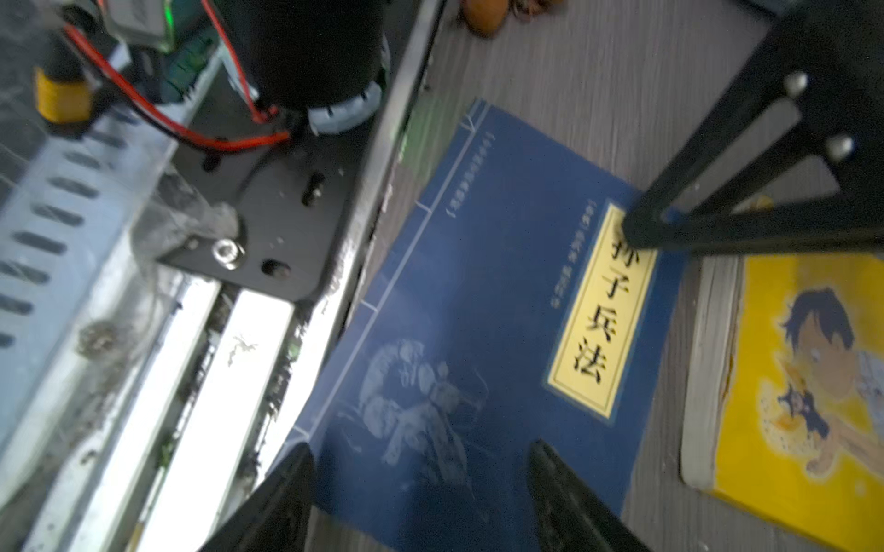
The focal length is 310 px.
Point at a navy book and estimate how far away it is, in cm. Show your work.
Pixel: (502, 343)
Edge pixels: (369, 286), (641, 436)
Span in the image = sqrt((641 - 369)^2 + (436 - 286)^2) = 311 px
Real span: about 13.0 cm
Distance from the camera = focal length * real span / span in the image = 310 * 13.0 / 311 = 13.0 cm
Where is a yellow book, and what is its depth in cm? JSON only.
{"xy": [784, 411], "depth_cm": 14.8}
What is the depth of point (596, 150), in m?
0.182
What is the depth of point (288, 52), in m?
0.106
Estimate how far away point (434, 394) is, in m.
0.124
